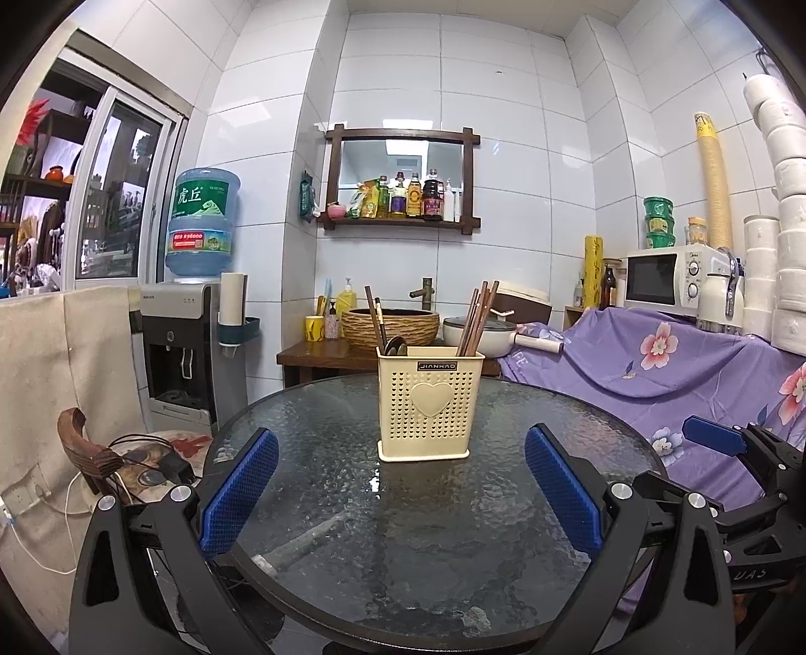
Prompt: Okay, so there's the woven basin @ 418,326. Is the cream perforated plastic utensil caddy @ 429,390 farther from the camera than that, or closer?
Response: closer

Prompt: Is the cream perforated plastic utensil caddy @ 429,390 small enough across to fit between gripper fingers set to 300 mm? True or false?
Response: true

